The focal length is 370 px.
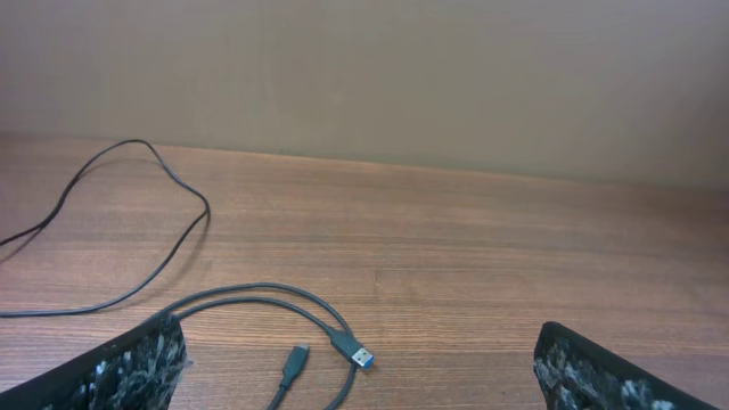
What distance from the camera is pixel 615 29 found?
56.9 centimetres

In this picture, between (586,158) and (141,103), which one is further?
(586,158)

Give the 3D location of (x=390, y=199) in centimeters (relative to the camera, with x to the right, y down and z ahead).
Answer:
(3.5, -0.9, 52.4)

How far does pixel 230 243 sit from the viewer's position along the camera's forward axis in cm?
39.4

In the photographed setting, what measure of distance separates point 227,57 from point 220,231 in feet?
0.92

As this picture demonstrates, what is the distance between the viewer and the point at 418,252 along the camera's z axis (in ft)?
1.40

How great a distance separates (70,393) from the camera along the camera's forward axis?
5.9 centimetres

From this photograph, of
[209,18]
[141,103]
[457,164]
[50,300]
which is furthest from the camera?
[457,164]

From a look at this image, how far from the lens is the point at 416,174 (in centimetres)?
61.0

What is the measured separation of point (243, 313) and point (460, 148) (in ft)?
1.54

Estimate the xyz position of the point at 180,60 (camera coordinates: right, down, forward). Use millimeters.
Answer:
(-268, -211, 532)

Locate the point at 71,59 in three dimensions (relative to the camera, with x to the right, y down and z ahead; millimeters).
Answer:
(-416, -207, 517)

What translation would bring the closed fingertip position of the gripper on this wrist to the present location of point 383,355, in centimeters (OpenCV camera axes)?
(1.6, 8.7, 20.3)

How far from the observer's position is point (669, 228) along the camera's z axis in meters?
0.56

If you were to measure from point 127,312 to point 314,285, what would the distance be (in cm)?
15.8

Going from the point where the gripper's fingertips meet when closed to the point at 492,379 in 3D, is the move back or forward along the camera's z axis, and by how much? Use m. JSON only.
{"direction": "forward", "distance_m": 0.196}

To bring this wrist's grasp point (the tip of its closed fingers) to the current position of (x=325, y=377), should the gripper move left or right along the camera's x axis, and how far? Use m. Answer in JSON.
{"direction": "left", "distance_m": 0.029}

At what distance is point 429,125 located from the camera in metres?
0.62

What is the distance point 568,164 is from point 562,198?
116 mm

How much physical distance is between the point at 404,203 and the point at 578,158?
0.38m

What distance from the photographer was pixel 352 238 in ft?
1.42

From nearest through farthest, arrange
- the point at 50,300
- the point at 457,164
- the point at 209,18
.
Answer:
the point at 50,300 < the point at 209,18 < the point at 457,164

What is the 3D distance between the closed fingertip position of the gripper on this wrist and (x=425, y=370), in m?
0.22

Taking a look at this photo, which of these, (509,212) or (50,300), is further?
(509,212)

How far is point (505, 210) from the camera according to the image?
0.54 meters

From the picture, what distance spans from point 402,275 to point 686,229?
0.50 m

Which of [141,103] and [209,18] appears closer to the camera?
[209,18]
